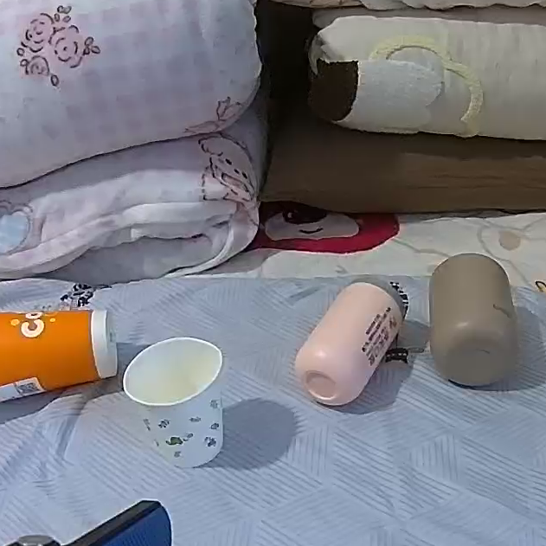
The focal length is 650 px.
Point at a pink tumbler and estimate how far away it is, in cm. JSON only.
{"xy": [362, 320], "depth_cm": 53.5}
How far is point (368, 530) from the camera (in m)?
0.451
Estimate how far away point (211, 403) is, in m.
0.457
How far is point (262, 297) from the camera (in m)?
0.647
